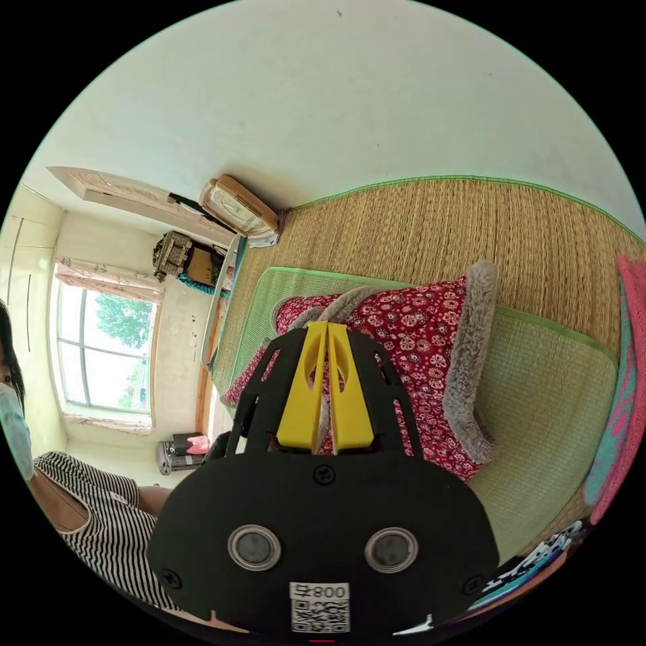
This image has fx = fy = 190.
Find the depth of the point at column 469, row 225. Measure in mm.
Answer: Looks like 274 mm.
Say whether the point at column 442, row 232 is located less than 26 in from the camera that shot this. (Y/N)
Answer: Y
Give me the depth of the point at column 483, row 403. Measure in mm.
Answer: Roughly 221 mm.
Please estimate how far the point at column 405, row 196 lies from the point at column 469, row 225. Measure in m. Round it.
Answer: 0.17 m or so.
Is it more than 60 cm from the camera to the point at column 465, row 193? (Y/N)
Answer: N
